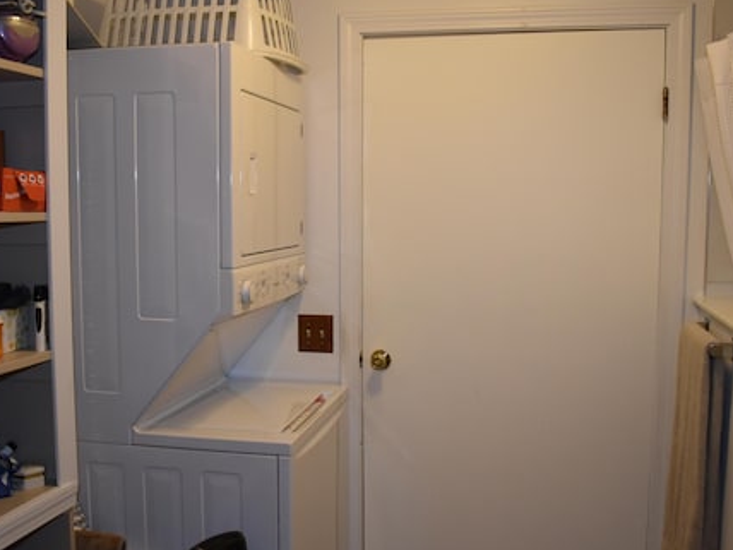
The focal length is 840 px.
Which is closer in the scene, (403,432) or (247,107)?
(247,107)

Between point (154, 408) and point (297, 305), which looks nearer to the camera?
point (154, 408)

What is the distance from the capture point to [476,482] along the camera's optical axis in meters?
2.63

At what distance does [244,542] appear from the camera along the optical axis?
198 centimetres

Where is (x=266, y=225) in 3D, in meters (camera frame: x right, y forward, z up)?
(-0.27, 2.23, 0.13)

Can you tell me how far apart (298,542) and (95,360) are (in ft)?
2.27

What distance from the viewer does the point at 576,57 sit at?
8.16 ft

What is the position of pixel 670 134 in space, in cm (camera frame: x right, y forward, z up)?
(88, 246, 40)

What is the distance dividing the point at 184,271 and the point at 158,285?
8cm

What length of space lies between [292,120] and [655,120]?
1.05 m

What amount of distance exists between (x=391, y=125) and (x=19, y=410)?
4.49ft

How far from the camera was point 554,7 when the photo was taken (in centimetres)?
247

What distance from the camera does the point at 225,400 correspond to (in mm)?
2434

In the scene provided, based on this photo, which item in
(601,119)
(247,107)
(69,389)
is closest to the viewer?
(69,389)

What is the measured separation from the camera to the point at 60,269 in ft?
5.59

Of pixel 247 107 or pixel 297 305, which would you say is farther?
pixel 297 305

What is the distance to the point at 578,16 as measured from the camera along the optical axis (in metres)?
2.46

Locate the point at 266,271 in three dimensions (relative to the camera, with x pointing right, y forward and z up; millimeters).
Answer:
(-269, 2230, 9)

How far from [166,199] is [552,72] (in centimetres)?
121

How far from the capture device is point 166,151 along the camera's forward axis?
80.2 inches

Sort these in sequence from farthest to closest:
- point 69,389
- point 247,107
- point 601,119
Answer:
point 601,119 → point 247,107 → point 69,389

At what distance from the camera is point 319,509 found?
2.27 meters

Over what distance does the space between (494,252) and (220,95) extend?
1.00 m
